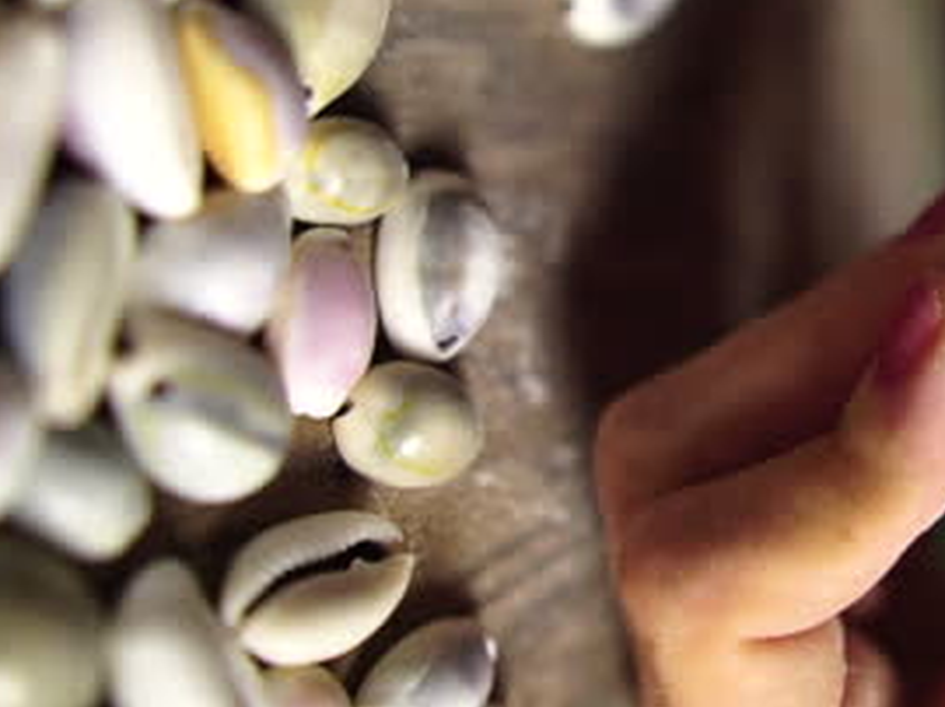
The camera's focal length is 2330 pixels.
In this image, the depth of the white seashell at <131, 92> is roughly 21.7 cm.
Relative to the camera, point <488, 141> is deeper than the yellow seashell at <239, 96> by 4.9 cm.
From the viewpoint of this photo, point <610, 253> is 29.9 cm away.
